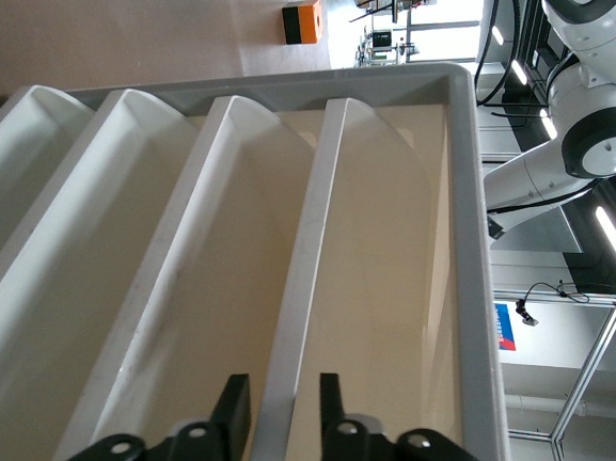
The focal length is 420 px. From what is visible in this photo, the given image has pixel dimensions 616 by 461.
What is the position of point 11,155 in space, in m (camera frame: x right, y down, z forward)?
(-0.179, -0.045, 0.250)

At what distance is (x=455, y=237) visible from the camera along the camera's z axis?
16.2 centimetres

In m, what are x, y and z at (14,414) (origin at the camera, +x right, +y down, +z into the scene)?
(-0.129, 0.081, 0.179)

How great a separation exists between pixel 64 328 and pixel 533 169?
625 mm

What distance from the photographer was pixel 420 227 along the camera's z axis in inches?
8.98

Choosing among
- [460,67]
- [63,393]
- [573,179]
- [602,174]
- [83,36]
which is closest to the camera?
[63,393]

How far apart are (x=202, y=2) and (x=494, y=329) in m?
0.535

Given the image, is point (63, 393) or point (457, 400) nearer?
point (457, 400)

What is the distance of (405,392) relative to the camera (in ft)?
0.764

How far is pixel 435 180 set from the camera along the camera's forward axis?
8.97 inches

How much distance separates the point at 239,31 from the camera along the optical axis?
2.088 feet

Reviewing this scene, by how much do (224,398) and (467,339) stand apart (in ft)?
0.276

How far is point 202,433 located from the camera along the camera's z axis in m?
0.116

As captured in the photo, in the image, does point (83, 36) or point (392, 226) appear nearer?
point (392, 226)

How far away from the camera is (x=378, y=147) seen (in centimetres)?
23.0

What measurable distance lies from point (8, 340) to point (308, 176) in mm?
167

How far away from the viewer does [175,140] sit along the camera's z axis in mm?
269

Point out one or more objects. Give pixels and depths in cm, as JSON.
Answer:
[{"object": "uppermost drawer", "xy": [314, 258], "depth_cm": 17.5}]
